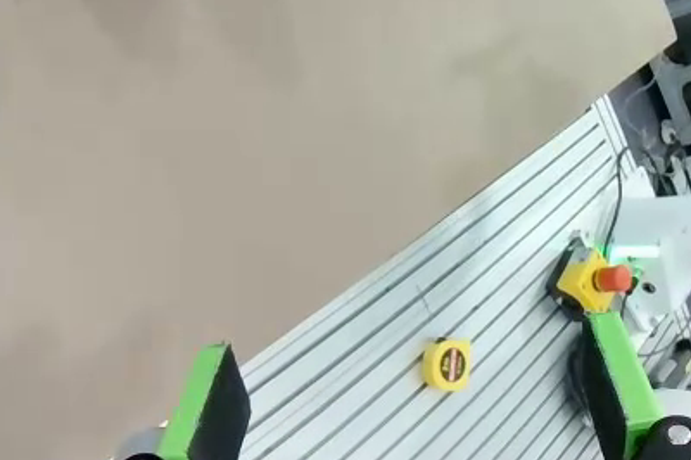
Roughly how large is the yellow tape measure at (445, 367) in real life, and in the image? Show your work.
Physical size ≈ 6.0 cm
Endpoints: (445, 339), (445, 391)
Apparent size = 391 - 339 = 52 px
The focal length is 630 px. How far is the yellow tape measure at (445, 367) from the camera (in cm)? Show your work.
Distance = focal length × physical size / apparent size = 630 × 6.0 / 52 = 72.7 cm
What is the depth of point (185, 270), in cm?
41.0
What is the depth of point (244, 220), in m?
0.45
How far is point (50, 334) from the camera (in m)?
0.34
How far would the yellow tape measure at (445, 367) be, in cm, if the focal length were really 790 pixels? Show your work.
Distance = focal length × physical size / apparent size = 790 × 6.0 / 52 = 91.2 cm
